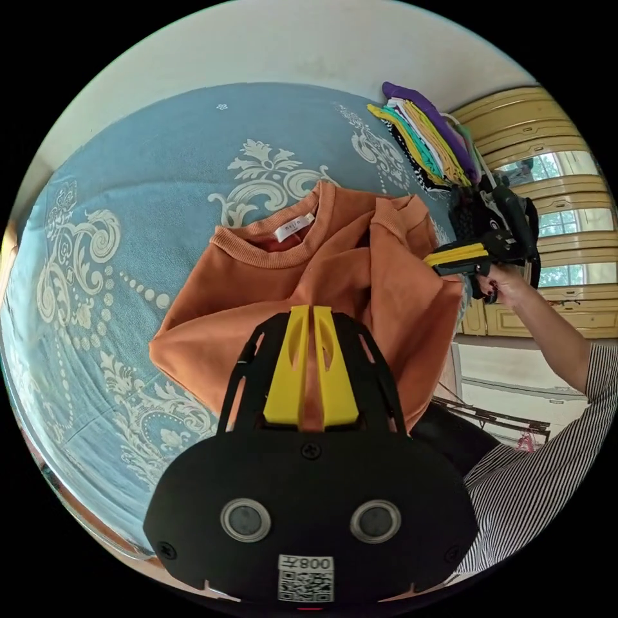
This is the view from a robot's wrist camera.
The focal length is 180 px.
the spot at pixel x=282, y=201 or the spot at pixel x=419, y=168 nearer camera:
the spot at pixel x=282, y=201
sensor-to-spot at pixel x=200, y=192 distance:
9.3 inches
depth at the spot at pixel x=333, y=183:
13.9 inches
estimated depth of the spot at pixel x=194, y=244:
9.5 inches
the spot at pixel x=356, y=170/the spot at pixel x=238, y=174 farther from lens:
the spot at pixel x=356, y=170
